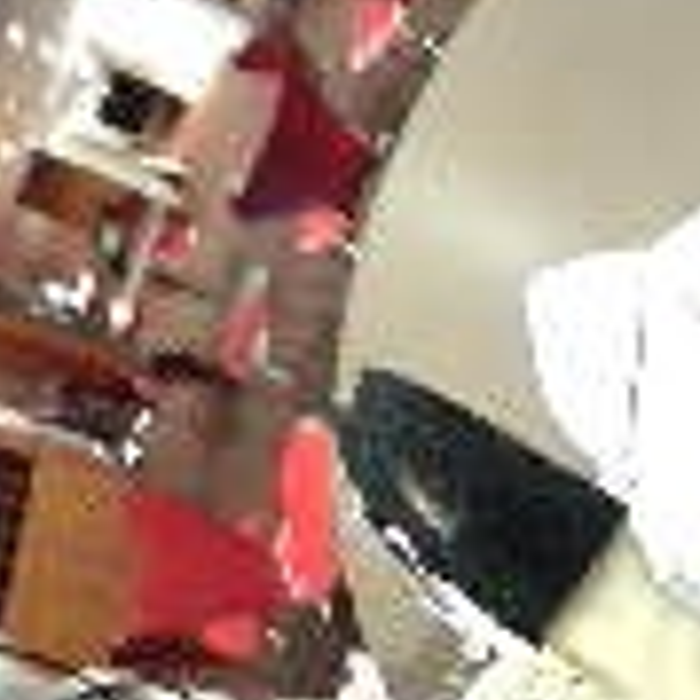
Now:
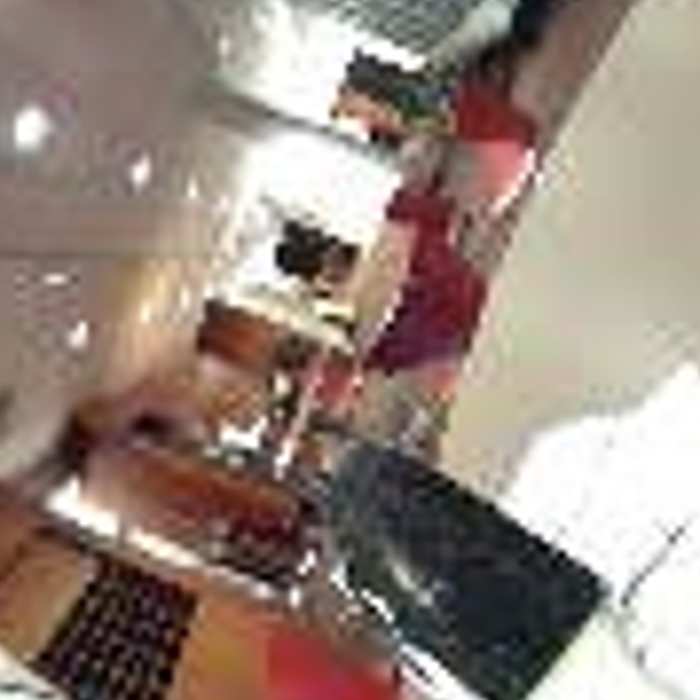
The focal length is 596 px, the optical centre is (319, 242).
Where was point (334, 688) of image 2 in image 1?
[204, 555]
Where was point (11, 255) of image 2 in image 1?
out of view
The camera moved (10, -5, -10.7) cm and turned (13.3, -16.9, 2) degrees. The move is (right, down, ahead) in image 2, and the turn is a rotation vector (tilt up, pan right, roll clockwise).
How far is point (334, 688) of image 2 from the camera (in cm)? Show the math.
Same point in image 1: (204, 555)
Lens distortion: too large to triangulate
Depth ≈ 129.1 cm
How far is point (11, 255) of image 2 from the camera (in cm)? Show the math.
Same point in image 1: out of view, so can't triangulate
Depth ≈ 373.4 cm
